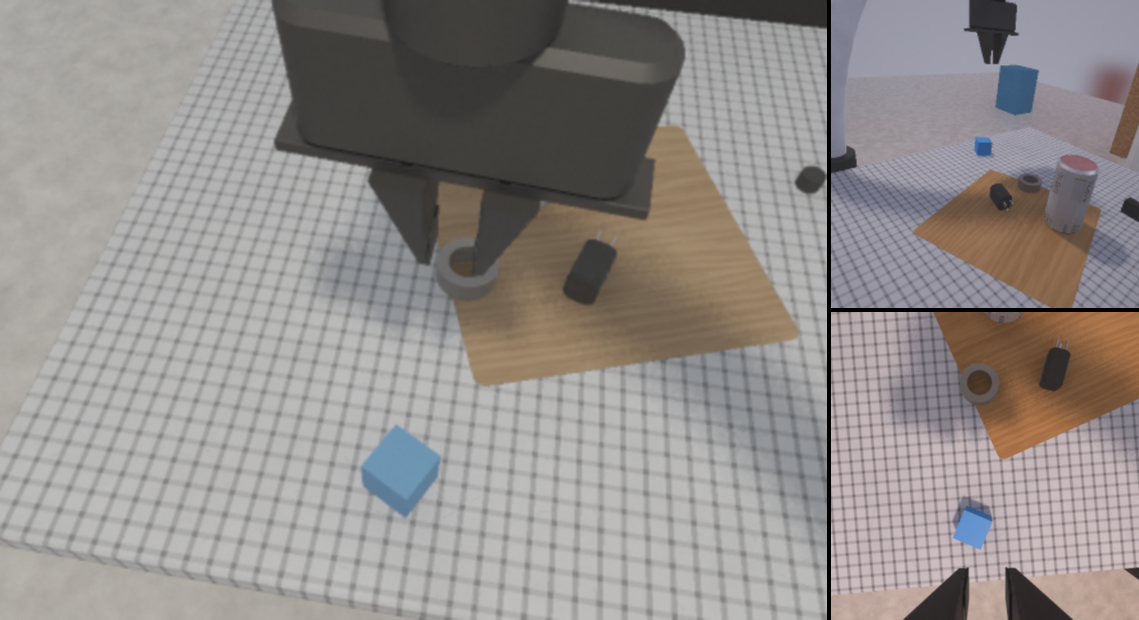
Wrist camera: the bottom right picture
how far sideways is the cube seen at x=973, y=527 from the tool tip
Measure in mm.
Left 17 millimetres.

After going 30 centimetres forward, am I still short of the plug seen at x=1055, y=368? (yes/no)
No.

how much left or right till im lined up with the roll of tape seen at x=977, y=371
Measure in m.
Left 0.012 metres.

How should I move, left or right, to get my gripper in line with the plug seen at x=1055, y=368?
Right.

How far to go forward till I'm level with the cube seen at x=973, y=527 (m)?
0.189 metres.

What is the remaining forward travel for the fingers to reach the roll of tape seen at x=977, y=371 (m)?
0.233 metres.

